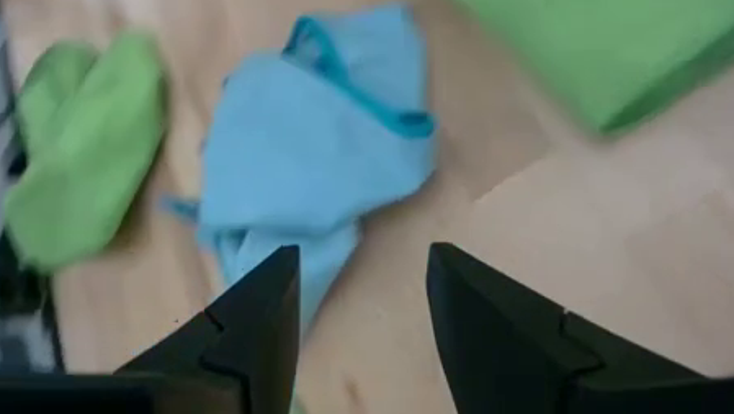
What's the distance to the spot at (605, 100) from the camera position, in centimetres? 23.1 centimetres
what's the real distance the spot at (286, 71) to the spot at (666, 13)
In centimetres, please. 18.6 centimetres
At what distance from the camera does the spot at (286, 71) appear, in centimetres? 30.4 centimetres
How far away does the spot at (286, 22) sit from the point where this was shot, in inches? 14.0 inches
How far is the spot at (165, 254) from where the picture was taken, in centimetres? 38.9 centimetres
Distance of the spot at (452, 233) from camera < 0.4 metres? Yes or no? Yes
